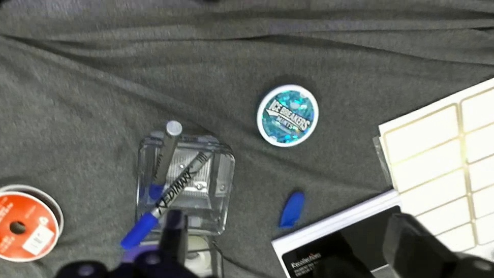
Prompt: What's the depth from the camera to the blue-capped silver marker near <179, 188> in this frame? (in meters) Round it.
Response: I'd estimate 0.42 m.

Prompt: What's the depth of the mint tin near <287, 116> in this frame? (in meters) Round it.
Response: I'd estimate 0.46 m.

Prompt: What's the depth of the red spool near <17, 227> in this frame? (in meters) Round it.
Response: I'd estimate 0.48 m.

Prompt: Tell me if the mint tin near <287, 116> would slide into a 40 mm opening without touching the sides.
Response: No.

